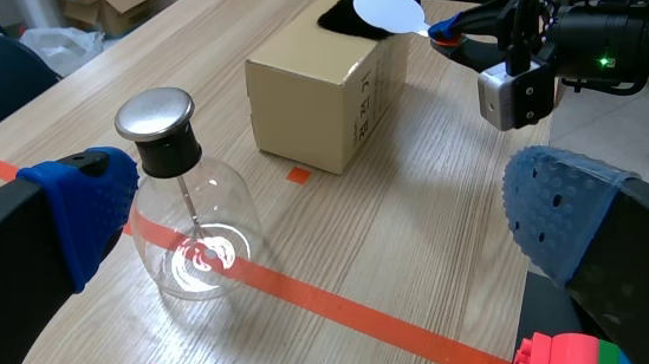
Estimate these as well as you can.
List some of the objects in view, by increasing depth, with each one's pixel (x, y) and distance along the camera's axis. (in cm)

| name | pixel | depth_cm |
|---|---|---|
| clear glass bottle | [194, 220] | 31.1 |
| white plastic bag | [65, 51] | 199.6 |

